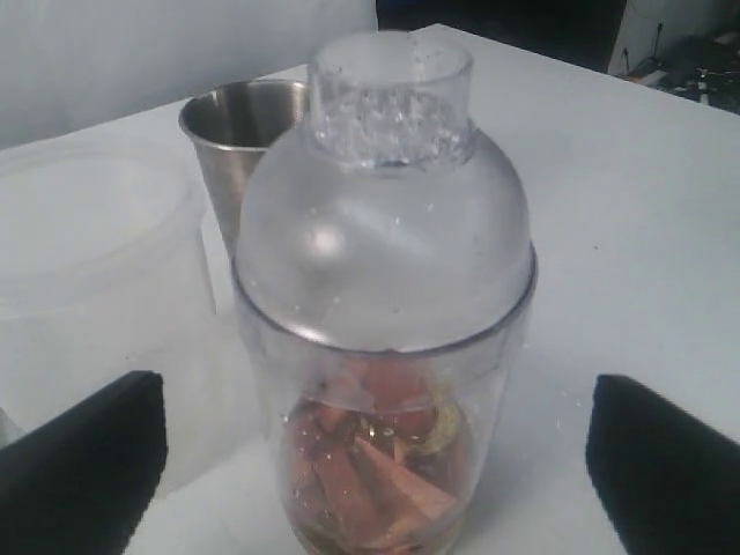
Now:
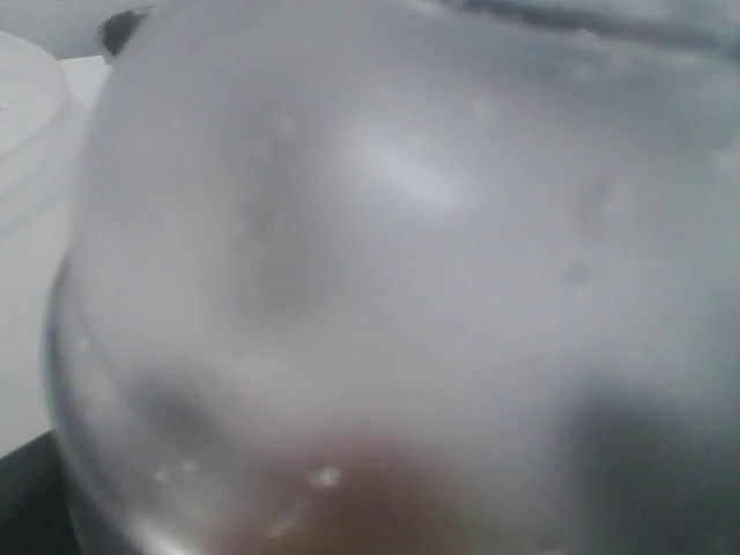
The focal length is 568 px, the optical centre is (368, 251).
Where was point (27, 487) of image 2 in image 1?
on the gripper
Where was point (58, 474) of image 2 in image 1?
on the gripper
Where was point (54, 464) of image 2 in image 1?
on the gripper
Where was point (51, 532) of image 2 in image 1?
on the gripper
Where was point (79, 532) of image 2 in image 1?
on the gripper
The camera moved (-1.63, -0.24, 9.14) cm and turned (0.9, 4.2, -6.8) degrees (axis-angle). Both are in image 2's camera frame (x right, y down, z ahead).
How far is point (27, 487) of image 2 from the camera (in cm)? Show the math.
Same point in image 1: it moves with the camera, so can't triangulate
Depth by eye ≈ 7.5 cm
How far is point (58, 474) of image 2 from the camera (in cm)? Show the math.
Same point in image 1: it moves with the camera, so can't triangulate
Depth by eye ≈ 8.1 cm
